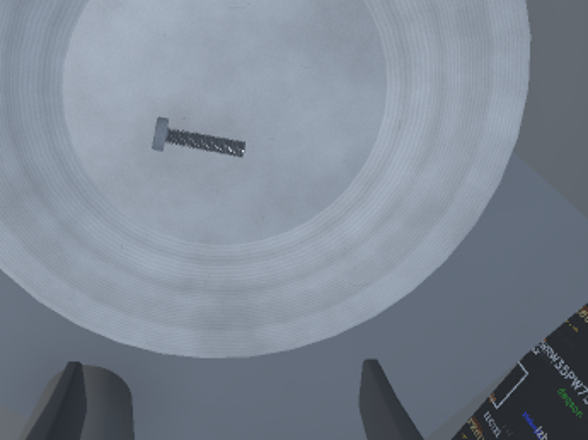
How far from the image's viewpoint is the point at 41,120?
0.813ft

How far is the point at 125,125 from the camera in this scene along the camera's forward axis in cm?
25.9

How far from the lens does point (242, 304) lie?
30.1cm

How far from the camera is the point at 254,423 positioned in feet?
1.176

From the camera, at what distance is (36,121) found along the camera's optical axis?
0.247 m

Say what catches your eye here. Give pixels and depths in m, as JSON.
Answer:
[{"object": "bolt", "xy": [195, 140], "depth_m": 0.257}, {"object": "plate", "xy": [225, 21], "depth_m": 0.246}]

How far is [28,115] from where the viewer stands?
0.801ft

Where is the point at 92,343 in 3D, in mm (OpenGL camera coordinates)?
(-112, -68, -314)

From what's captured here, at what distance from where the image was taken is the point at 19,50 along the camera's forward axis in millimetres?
230

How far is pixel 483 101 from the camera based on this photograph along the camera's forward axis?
26.7 centimetres
